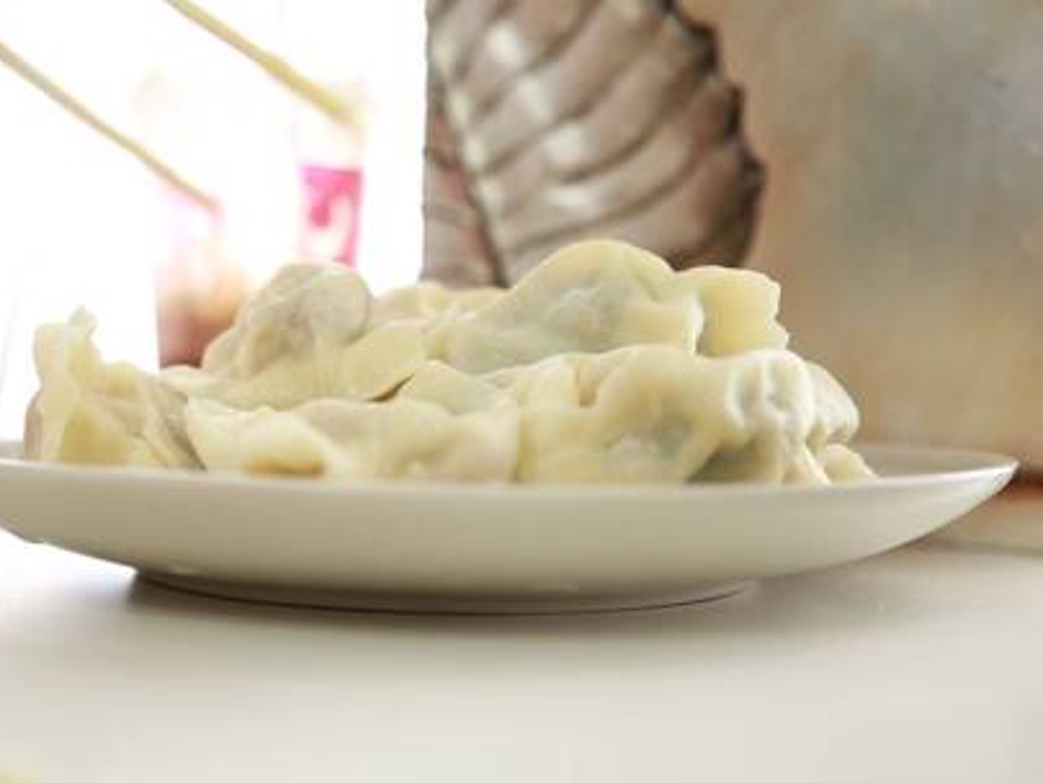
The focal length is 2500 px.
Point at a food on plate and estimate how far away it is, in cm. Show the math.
Position in the image: (467, 382)
Edges: (42, 390), (830, 374)
Span in the image = sqrt((830 - 42)^2 + (390 - 374)^2) = 788 px
Physical span: about 18.7 cm
Depth = focal length * physical span / span in the image = 2500 * 18.7 / 788 = 59.3 cm
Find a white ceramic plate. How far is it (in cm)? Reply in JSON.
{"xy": [459, 526], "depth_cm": 50.8}
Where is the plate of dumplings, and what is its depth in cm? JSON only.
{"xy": [467, 444], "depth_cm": 54.8}
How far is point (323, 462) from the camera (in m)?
0.547
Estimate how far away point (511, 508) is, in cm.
50.5
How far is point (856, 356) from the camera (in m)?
0.761
